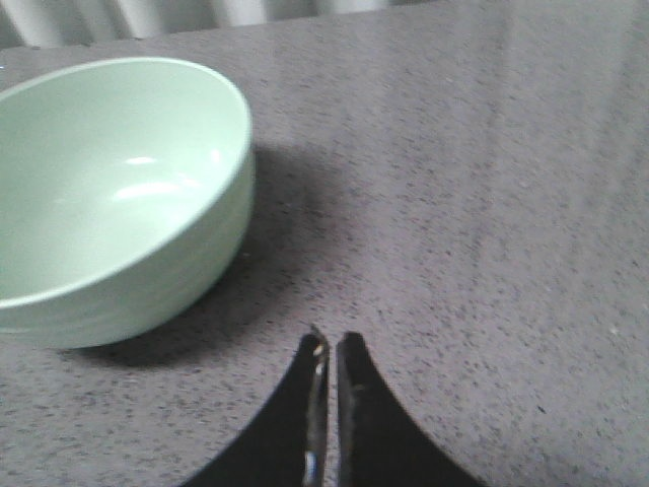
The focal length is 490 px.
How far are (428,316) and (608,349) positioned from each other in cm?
9.0

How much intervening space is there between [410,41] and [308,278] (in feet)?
1.001

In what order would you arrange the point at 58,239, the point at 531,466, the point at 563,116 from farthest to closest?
the point at 563,116
the point at 58,239
the point at 531,466

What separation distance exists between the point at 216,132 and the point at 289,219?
0.076 m

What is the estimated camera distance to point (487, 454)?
0.743 ft

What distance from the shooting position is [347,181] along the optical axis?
367mm

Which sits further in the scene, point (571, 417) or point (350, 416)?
point (571, 417)

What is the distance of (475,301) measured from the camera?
28.1 cm

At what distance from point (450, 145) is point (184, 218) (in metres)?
0.204

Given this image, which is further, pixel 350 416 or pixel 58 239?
pixel 58 239

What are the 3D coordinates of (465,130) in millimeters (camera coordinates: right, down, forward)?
(107, -80, 389)

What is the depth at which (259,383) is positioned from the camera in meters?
0.264

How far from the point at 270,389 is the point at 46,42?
0.562 m

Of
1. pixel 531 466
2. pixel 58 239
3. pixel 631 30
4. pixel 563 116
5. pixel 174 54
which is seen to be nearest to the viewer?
pixel 531 466

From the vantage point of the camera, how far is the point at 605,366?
0.247 m

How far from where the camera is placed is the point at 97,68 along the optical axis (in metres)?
0.328

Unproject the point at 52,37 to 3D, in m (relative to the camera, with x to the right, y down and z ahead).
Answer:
(-0.333, -0.236, 0.603)

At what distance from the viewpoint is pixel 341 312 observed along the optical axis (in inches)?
11.33

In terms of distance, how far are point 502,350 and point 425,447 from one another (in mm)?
207

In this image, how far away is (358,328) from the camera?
27.9 centimetres

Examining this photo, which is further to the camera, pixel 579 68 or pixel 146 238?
pixel 579 68

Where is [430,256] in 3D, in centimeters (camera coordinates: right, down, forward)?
(6.3, 1.4, 30.8)

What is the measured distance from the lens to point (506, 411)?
23.8 cm
